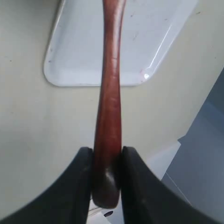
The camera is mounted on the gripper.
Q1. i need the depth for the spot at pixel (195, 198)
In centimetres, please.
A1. 139.2 cm.

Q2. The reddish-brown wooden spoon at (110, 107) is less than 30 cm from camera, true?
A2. Yes.

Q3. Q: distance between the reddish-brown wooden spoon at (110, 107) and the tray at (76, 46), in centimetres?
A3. 17.6 cm.

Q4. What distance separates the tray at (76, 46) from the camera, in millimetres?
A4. 262 mm.

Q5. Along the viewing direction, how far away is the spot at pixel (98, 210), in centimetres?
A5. 68.9 cm.

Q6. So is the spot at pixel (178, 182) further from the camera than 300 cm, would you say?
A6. No.

